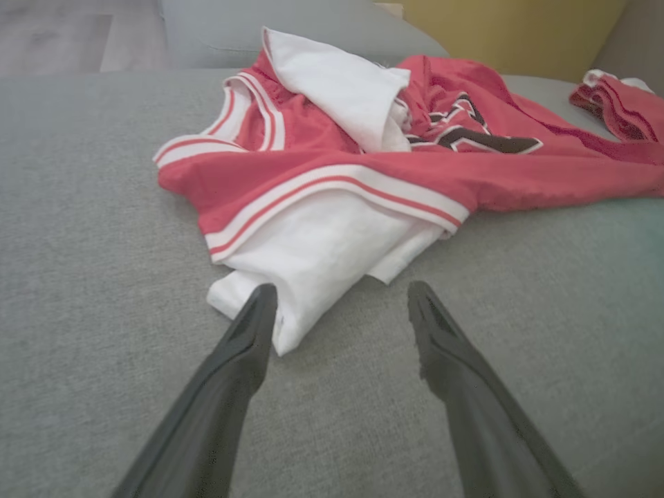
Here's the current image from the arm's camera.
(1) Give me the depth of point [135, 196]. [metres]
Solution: 0.195 m
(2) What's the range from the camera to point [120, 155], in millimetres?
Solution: 221 mm
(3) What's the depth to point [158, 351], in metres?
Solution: 0.140 m
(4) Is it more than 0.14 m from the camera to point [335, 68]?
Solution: yes
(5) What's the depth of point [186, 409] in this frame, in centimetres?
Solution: 6.4 cm
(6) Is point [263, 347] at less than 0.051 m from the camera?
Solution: no
